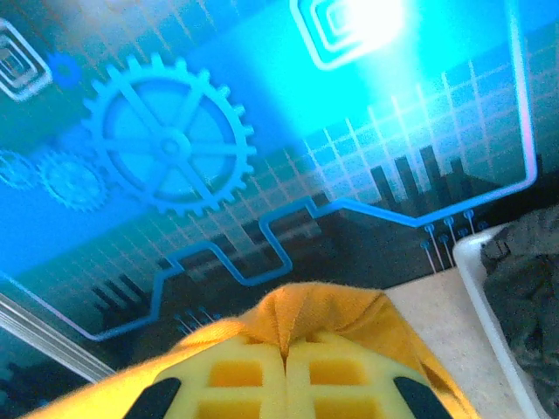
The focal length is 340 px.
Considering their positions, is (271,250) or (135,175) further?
(271,250)

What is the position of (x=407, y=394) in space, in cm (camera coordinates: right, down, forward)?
(2.1, 3.1, 5.7)

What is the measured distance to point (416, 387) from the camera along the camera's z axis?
2.33 inches

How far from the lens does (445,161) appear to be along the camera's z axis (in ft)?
1.877

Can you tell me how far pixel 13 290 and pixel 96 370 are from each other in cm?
32.0

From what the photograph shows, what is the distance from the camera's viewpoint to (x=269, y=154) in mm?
577

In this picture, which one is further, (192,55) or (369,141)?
(369,141)

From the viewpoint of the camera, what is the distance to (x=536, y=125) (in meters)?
0.530

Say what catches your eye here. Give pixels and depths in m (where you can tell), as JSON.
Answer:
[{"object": "white basket", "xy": [480, 288], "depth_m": 0.565}, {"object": "orange-yellow t-shirt", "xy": [323, 311]}, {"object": "charcoal grey t-shirt", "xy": [523, 288], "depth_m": 0.546}]

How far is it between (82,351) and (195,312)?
374 mm

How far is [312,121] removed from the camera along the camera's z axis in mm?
541

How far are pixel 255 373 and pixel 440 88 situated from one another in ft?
1.780

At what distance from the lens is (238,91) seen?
1.695 feet

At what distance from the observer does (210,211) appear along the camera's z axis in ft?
2.126

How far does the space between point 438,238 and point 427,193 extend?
0.113 m

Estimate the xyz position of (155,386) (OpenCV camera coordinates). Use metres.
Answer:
(-0.022, 0.031, 0.061)

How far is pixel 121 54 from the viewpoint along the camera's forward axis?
48.8 cm

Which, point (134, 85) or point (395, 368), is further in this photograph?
point (134, 85)
